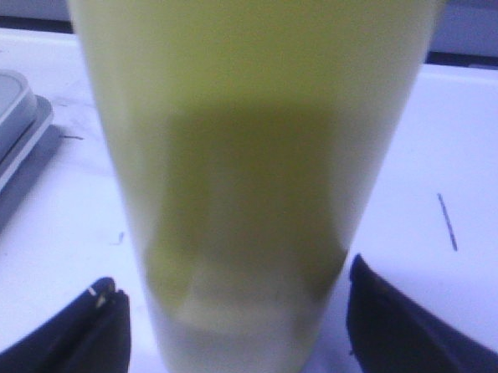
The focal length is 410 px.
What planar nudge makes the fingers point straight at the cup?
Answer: 0.1 centimeters right and 5.9 centimeters up, roughly.
